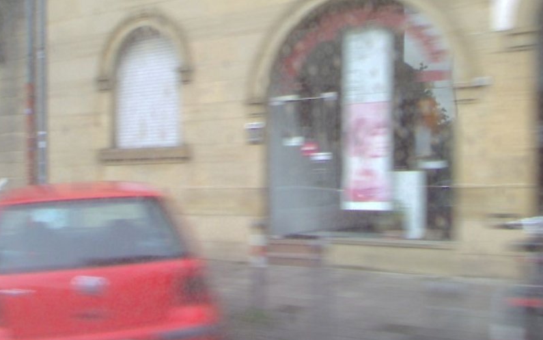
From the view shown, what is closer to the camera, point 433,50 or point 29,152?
point 433,50

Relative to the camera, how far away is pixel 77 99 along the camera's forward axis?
1127 centimetres

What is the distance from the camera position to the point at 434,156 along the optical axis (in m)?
8.83

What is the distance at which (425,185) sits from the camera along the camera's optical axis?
29.6 ft

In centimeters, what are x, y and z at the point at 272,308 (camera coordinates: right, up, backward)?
(1, -136, -688)

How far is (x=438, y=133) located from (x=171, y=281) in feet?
18.7

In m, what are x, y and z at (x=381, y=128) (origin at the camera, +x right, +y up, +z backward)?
(1.47, 0.53, -9.16)

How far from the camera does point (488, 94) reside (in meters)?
8.18

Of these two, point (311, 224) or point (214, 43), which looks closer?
point (214, 43)

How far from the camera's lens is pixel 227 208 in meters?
9.84

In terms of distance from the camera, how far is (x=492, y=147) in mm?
8144

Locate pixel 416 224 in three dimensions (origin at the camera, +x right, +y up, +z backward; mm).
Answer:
(1991, -734, -9364)

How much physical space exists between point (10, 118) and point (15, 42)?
1.34m

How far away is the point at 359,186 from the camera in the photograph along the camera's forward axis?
365 inches

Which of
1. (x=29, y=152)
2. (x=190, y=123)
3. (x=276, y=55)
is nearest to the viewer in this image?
(x=276, y=55)

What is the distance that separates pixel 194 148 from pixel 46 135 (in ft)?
10.5

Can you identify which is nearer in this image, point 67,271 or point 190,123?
point 67,271

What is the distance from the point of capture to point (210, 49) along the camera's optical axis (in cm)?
1007

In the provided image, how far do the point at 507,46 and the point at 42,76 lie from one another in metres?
7.69

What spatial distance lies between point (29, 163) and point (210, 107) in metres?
3.86

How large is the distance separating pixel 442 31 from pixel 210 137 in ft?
11.8

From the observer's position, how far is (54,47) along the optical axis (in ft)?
38.0

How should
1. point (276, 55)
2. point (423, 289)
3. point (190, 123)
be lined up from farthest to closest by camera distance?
point (190, 123) > point (276, 55) > point (423, 289)
